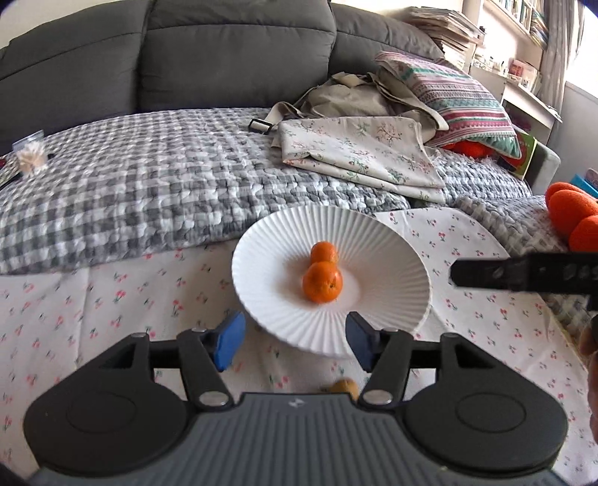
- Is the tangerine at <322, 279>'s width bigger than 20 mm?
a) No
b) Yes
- b
